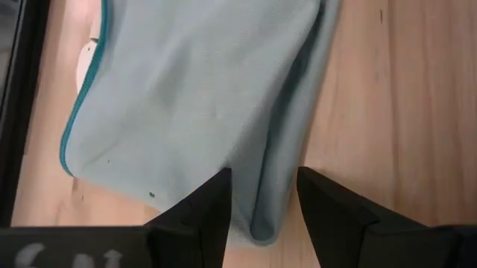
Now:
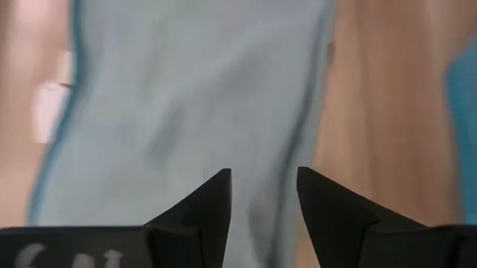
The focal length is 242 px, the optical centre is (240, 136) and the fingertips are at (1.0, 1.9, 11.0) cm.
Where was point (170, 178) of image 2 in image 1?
[171, 122]
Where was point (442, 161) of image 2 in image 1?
out of view
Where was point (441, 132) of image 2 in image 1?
out of view
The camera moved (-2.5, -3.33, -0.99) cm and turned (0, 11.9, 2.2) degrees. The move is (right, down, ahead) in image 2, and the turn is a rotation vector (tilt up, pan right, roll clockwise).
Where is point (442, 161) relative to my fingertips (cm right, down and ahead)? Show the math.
Same point in image 1: out of view, so can't triangulate
Depth by eye: about 11.6 cm
Right of the camera = (x - centre x) * depth / focal length = (442 - 240) * 11.6 / 242 = 9.7 cm
Down from the camera = (y - centre y) * depth / focal length = (161 - 136) * 11.6 / 242 = 1.2 cm
From the fingertips = (right, down, depth) - fingertips = (9.7, 1.2, 11.6) - (1.0, 1.9, 11.0) = (8.7, -0.7, 0.6) cm
Between the fingers? no
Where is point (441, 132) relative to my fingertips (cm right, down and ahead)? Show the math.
Same point in image 1: out of view, so can't triangulate
Depth by eye: about 11.8 cm
Right of the camera = (x - centre x) * depth / focal length = (441 - 240) * 11.8 / 242 = 9.8 cm
Down from the camera = (y - centre y) * depth / focal length = (132 - 136) * 11.8 / 242 = -0.2 cm
From the fingertips = (right, down, depth) - fingertips = (9.8, -0.2, 11.8) - (1.0, 1.9, 11.0) = (8.8, -2.1, 0.8) cm
Between the fingers? no
